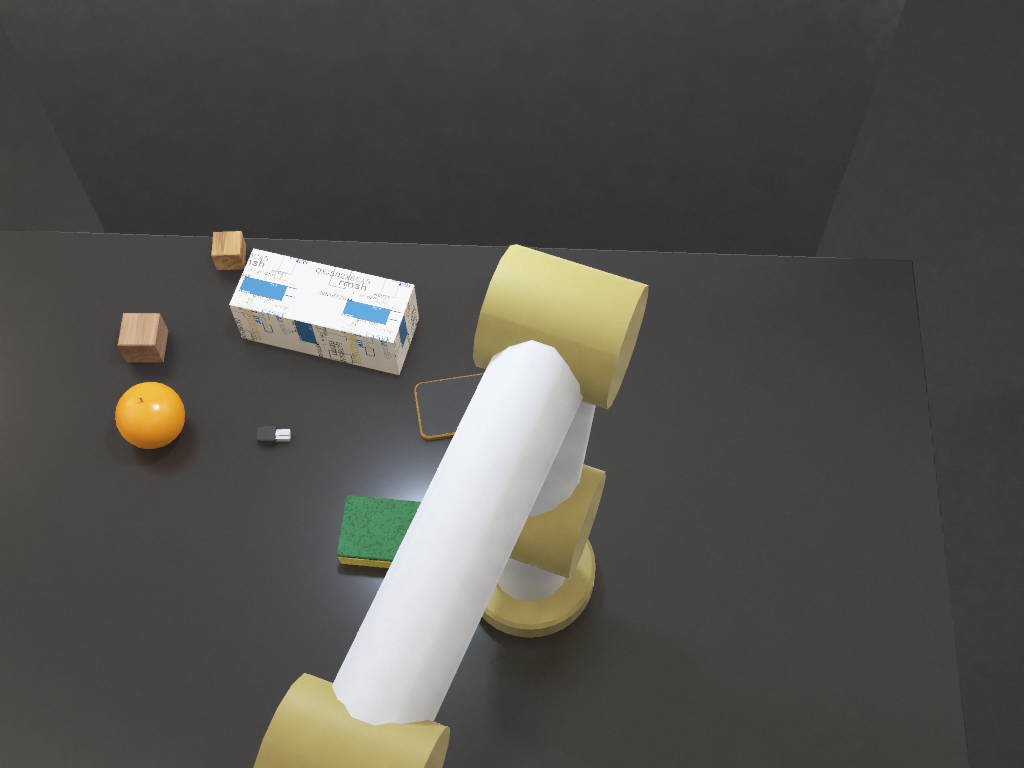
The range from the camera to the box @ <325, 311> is five feet.
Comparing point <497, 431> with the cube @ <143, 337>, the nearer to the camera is point <497, 431>.
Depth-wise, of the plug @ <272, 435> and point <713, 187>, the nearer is the plug @ <272, 435>.
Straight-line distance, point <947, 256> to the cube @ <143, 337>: six feet.
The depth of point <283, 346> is five feet.
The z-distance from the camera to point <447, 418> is five feet.
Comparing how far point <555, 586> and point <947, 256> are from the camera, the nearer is point <555, 586>.
